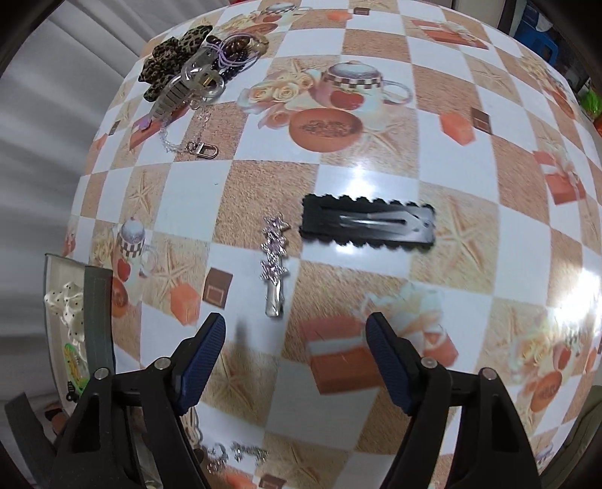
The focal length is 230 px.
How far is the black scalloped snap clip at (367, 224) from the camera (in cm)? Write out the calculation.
Physical span: about 2.5 cm
Edge pixels: (366, 243), (370, 200)
Span in the image = sqrt((370 - 366)^2 + (243 - 200)^2) = 43 px
Depth = focal length * physical span / span in the image = 230 * 2.5 / 43 = 13.4 cm
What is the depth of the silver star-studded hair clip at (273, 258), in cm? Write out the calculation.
Physical span: about 6.4 cm
Edge pixels: (271, 318), (276, 216)
Span in the image = sqrt((276 - 271)^2 + (318 - 216)^2) = 102 px
Depth = focal length * physical span / span in the image = 230 * 6.4 / 102 = 14.4 cm
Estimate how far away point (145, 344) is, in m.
0.165
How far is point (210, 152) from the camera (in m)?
0.167
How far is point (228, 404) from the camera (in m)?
0.142
